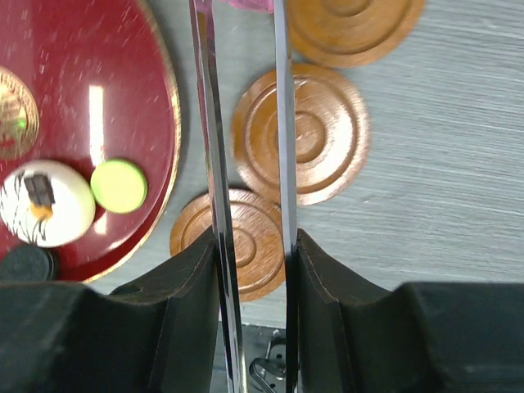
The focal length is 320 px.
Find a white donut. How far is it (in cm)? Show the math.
Location: (71, 219)
Opposite edges: (47, 160), (47, 246)
Span in pixels = 246 - 160 = 86 px
Actual span: about 6.7 cm
Distance = focal length * actual span / span in pixels = 320 * 6.7 / 86 = 24.9 cm
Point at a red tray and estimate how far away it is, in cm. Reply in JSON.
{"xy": [90, 59], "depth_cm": 23.4}
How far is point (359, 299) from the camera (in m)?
0.068
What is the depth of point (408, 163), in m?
0.264
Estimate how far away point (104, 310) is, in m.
0.042
